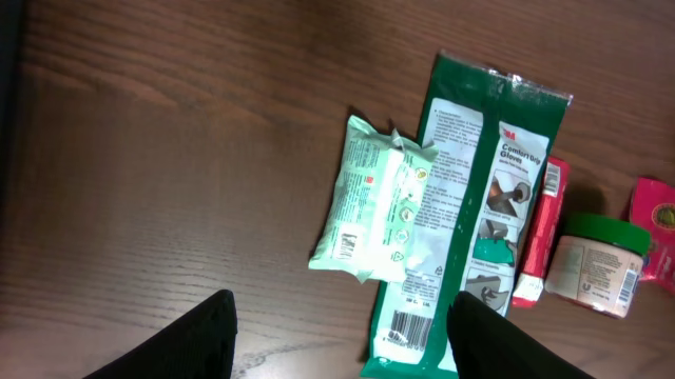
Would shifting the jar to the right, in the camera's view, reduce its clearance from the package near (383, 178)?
No.
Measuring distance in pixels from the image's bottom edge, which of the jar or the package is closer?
The jar.
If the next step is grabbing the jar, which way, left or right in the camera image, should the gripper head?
Right.
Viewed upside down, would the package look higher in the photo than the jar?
No.
